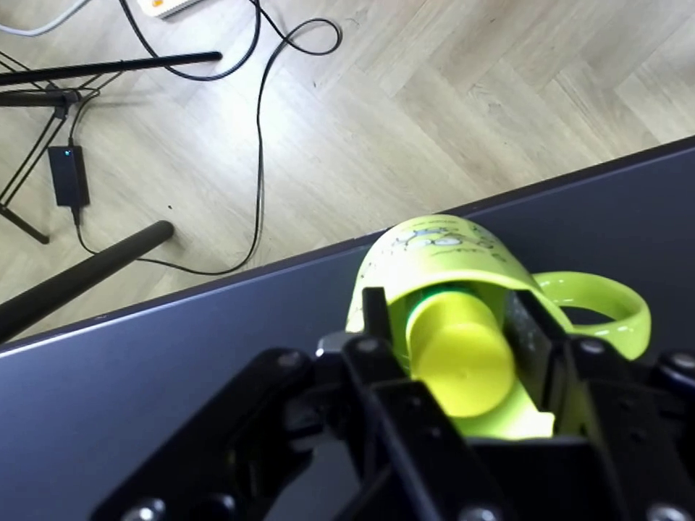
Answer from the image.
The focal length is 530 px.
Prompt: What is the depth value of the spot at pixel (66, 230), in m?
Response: 1.104 m.

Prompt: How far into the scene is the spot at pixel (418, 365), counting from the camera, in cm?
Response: 16.0 cm.

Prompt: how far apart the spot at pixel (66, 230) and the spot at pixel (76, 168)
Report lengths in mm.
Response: 144 mm.

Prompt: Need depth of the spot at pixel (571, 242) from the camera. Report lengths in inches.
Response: 10.5 in.

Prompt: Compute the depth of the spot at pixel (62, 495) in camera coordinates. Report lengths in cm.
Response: 33.9 cm.

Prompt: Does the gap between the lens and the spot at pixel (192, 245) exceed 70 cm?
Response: Yes.

